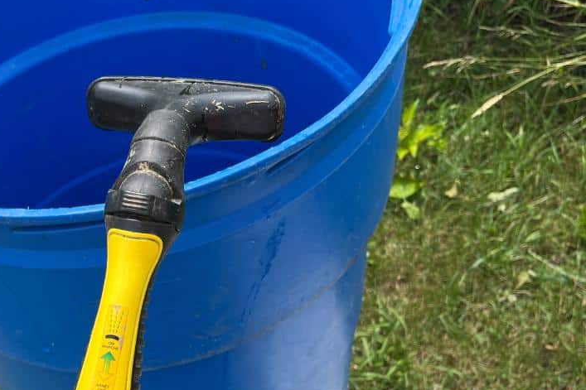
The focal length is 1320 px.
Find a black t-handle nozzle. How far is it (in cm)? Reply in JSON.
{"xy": [172, 136], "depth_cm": 63.3}
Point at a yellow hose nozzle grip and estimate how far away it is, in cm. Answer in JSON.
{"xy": [118, 332], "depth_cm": 58.6}
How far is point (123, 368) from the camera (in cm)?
58.8
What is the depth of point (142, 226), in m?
0.583
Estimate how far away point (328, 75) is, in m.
0.898
